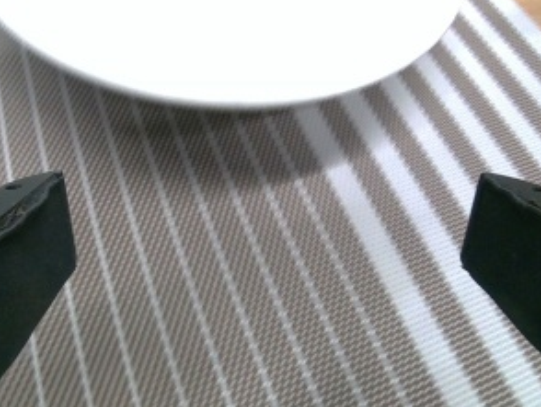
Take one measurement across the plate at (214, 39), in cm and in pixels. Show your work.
Actual span ~ 14.3 cm
Edge pixels: (21, 39), (437, 39)
Apparent span = 437 - 21 = 416 px
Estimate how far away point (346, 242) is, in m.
0.145
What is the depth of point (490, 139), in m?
0.172
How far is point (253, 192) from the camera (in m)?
0.151
